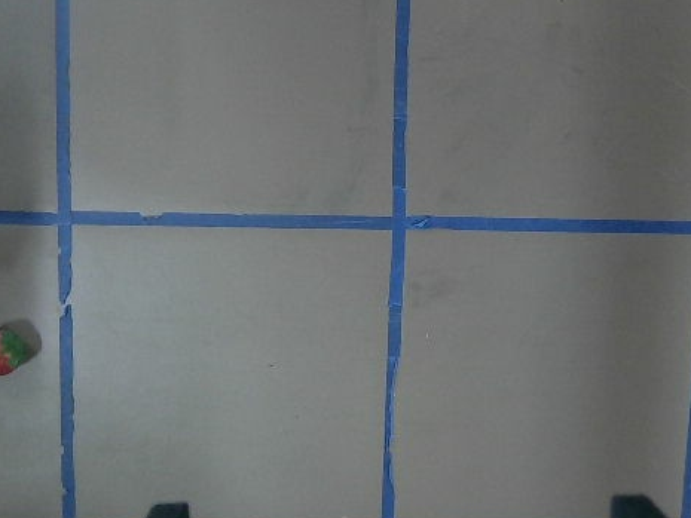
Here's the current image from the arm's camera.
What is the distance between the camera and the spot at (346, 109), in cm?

50.1 centimeters

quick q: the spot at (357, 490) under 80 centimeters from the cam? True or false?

true

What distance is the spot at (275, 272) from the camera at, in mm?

511 millimeters

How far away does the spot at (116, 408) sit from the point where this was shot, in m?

0.516 meters

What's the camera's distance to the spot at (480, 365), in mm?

525 millimeters

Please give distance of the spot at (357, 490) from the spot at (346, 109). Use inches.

11.4 inches

